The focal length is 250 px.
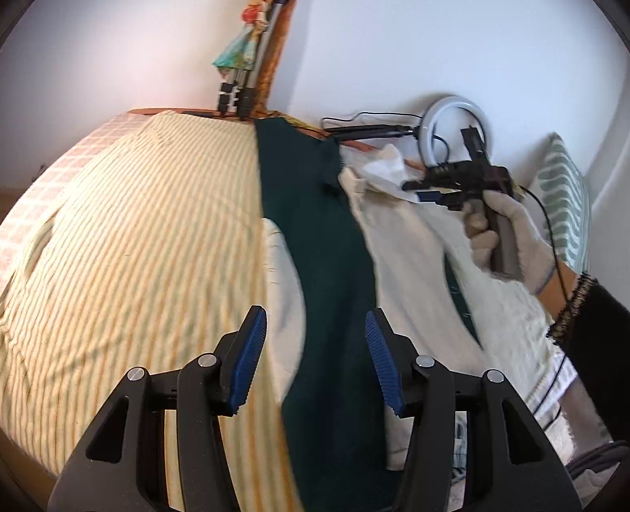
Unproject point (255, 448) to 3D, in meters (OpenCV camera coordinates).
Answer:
(-0.036, 0.116, 0.115)

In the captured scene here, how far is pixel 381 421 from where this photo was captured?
0.14m

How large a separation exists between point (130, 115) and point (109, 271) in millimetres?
451

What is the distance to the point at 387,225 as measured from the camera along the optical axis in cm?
32.7

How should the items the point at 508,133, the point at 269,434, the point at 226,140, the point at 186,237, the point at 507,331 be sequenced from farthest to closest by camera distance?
the point at 508,133
the point at 226,140
the point at 507,331
the point at 186,237
the point at 269,434

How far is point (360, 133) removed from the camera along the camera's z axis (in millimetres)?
502

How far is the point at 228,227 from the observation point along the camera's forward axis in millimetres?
233

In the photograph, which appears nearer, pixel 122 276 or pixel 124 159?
pixel 122 276

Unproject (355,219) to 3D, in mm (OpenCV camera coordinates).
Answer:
(49, -44, 297)

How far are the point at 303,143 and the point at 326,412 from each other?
1.345 feet

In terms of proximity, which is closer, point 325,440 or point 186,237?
point 325,440

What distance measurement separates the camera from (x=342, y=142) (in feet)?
1.69

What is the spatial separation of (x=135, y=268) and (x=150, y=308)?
4.4 centimetres

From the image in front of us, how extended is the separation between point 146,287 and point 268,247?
0.11 m

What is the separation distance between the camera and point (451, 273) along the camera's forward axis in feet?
0.98

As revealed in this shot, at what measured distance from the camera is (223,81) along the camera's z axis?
42.4cm

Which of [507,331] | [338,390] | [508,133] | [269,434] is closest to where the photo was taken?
[269,434]

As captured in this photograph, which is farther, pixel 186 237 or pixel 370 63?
pixel 370 63

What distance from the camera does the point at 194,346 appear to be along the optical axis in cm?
14.7

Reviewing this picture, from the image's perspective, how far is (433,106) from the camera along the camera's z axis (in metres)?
0.48

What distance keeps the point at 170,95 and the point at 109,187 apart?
362mm

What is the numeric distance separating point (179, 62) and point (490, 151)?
0.84 metres

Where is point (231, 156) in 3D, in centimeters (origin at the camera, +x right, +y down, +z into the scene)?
(-12.1, -14.4, 32.9)
